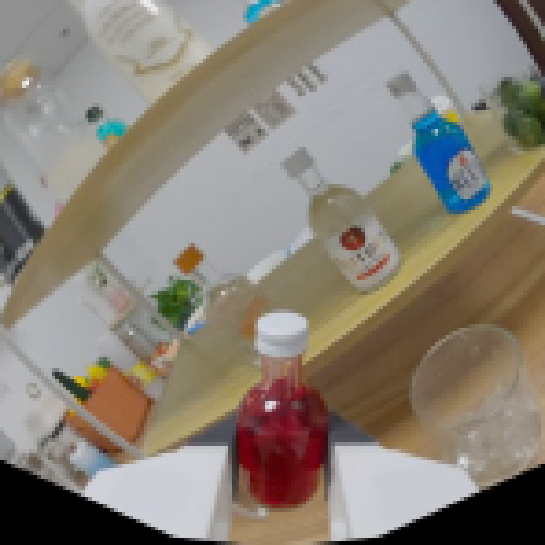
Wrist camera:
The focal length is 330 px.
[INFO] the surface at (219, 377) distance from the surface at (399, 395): 0.188 m
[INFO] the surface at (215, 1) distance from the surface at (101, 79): 0.910 m
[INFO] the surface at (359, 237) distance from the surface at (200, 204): 1.878 m
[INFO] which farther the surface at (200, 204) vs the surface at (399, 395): The surface at (200, 204)
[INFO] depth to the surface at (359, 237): 0.184 m
